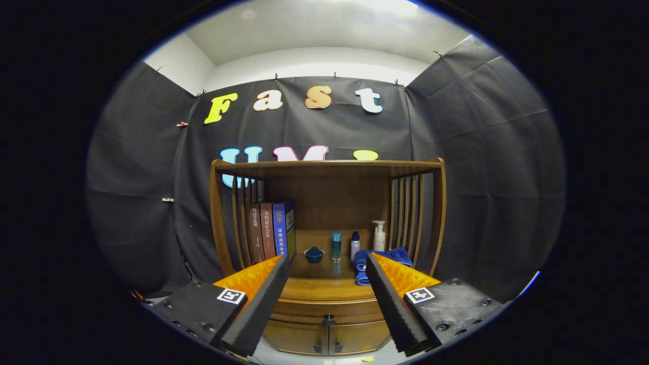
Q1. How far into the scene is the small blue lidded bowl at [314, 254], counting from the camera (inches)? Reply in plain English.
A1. Looking through the camera, the small blue lidded bowl at [314, 254] is about 22.1 in away.

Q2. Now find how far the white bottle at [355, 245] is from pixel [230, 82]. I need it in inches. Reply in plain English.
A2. Measured point to point, pixel [230, 82] and the white bottle at [355, 245] are 75.8 in apart.

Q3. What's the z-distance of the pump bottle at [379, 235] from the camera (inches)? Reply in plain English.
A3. As far as I can tell, the pump bottle at [379, 235] is 23.6 in from the camera.

